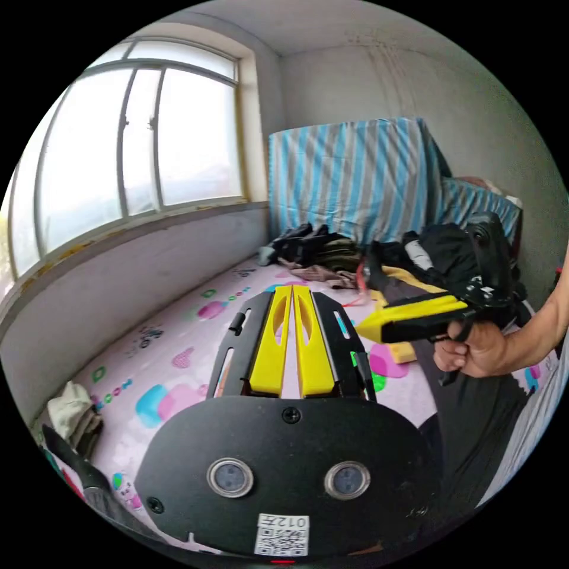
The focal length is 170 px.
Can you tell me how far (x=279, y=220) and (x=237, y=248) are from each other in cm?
53.9

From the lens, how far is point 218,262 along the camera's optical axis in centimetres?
133.1

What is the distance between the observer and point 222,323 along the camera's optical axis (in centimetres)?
77.1

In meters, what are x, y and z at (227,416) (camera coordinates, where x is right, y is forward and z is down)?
(-0.021, 0.045, 0.044)

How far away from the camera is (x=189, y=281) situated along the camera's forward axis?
1117 mm

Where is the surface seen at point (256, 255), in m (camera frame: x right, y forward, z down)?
(-0.345, 1.747, -0.363)

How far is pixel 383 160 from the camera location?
0.929m

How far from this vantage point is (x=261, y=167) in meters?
1.519

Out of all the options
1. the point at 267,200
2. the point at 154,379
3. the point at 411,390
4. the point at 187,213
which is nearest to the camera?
the point at 411,390

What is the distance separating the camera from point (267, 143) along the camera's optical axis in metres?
1.400

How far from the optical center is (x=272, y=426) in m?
0.044

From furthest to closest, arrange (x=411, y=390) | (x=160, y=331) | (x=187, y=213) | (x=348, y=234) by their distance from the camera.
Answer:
1. (x=348, y=234)
2. (x=187, y=213)
3. (x=160, y=331)
4. (x=411, y=390)

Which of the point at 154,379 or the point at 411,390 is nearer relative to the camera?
the point at 411,390

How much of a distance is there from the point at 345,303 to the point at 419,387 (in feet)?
1.706

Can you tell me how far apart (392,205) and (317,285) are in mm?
879

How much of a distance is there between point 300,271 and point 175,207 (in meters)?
1.119

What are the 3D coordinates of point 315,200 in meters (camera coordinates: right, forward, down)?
(0.234, 1.352, -0.783)

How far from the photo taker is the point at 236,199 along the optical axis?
5.370 feet

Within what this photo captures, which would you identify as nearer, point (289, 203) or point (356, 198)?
point (356, 198)

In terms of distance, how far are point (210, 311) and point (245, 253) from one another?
864 mm

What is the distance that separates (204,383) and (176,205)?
1.301 m

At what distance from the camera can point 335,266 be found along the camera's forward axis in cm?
102.1

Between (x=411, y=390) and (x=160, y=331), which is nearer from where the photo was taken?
(x=411, y=390)
